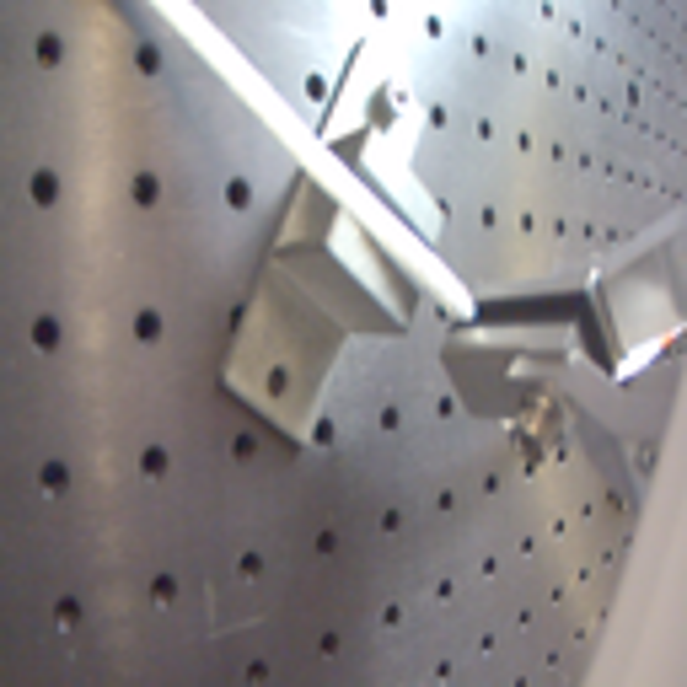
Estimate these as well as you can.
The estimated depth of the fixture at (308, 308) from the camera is 15.0 centimeters.
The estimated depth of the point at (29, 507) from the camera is 11.1 centimeters.
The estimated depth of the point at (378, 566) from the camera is 17.2 centimeters.
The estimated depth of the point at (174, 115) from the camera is 12.9 centimeters.
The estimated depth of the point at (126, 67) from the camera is 12.1 centimeters.
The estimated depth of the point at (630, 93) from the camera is 28.4 centimeters.
